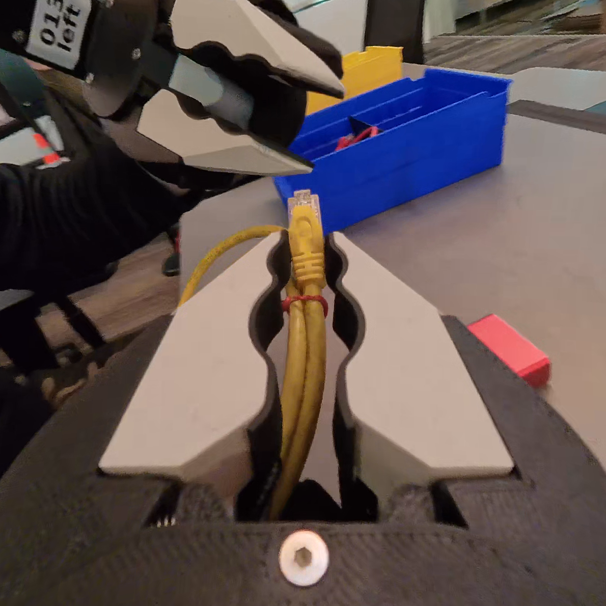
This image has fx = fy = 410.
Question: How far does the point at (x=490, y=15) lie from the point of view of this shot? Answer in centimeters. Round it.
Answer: 458cm

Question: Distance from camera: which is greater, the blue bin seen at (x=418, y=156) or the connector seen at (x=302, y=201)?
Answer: the blue bin

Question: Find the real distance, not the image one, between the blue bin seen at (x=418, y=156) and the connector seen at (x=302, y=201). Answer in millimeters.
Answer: 386mm

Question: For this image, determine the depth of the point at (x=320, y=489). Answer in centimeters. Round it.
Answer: 27cm

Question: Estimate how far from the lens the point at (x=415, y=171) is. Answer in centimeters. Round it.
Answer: 49cm

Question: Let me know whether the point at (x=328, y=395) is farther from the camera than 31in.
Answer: no

